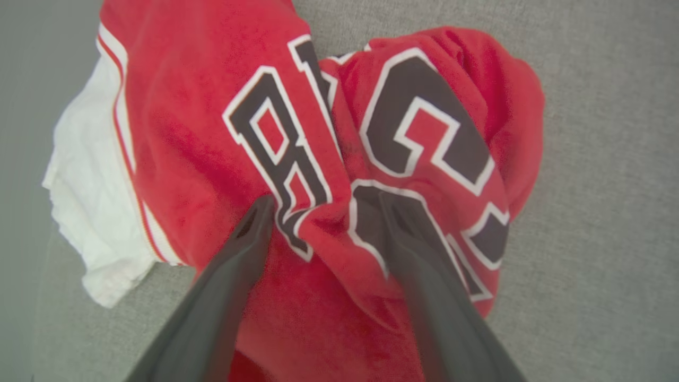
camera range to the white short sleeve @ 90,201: 14.4 cm
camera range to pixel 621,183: 12.6 cm
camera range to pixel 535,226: 12.9 cm
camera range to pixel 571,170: 12.9 cm
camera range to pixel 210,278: 6.7 cm
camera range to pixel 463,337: 5.5 cm
